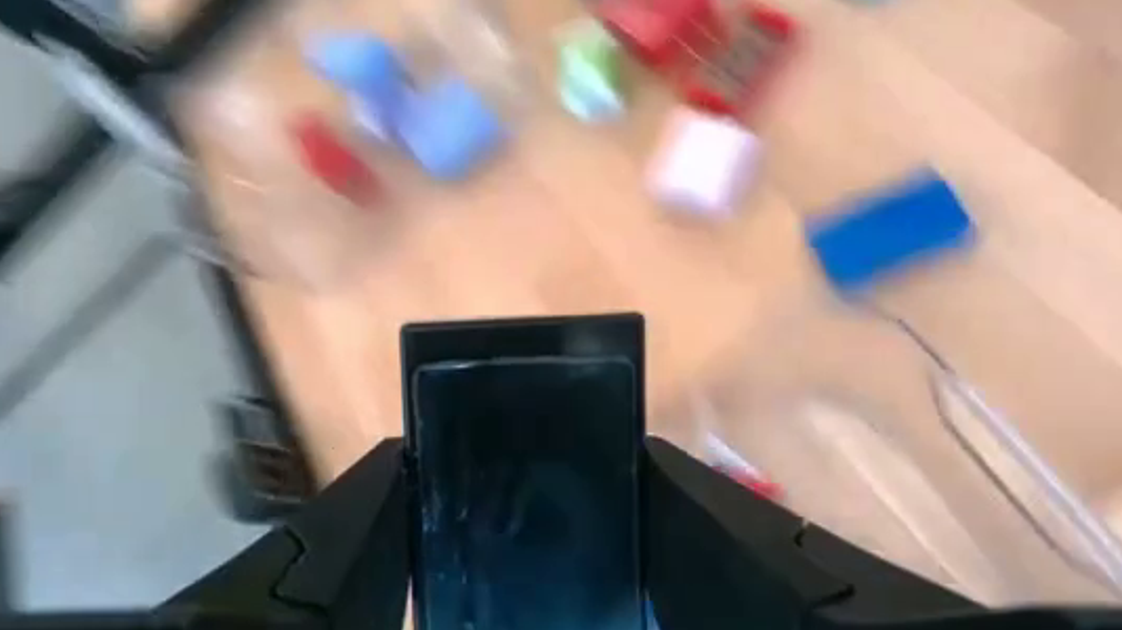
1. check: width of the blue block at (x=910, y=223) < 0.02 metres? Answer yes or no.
no
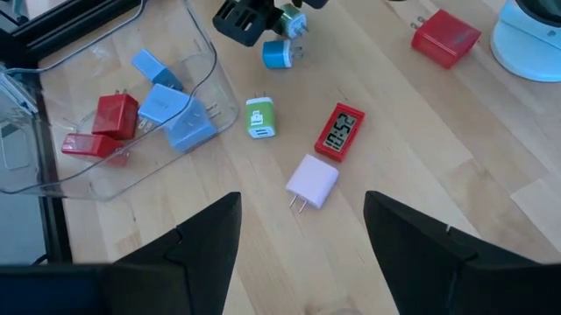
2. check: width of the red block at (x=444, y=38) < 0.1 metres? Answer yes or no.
yes
